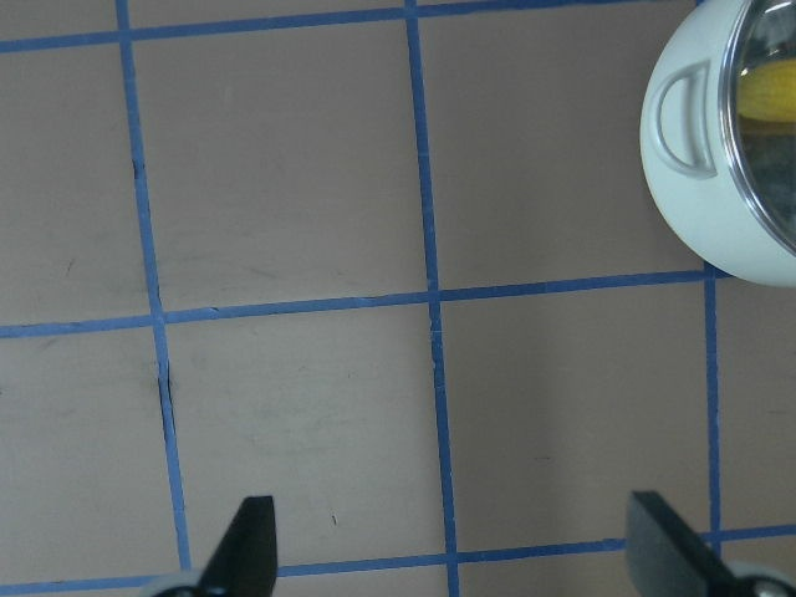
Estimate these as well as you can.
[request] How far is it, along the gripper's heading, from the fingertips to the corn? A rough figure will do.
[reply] 27 cm
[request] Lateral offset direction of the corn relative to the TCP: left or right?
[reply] Right
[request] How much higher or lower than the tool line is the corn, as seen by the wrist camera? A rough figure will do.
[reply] Up by 18 cm
